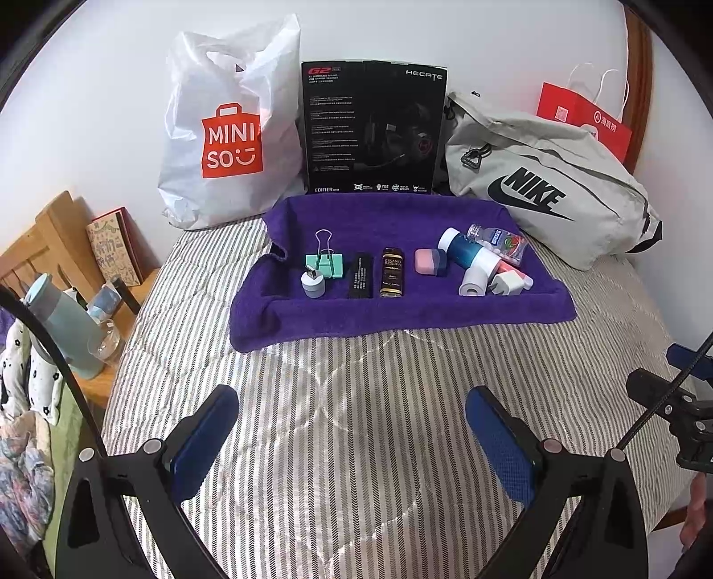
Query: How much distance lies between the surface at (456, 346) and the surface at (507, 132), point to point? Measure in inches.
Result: About 13.1 inches.
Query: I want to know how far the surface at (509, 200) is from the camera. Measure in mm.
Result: About 347 millimetres.
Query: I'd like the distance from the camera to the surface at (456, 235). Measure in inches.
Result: About 11.9 inches.
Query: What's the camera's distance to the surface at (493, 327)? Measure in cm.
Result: About 26.4 centimetres.
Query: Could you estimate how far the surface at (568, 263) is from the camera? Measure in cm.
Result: About 33.3 centimetres.
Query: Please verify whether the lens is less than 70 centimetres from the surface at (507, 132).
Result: Yes.
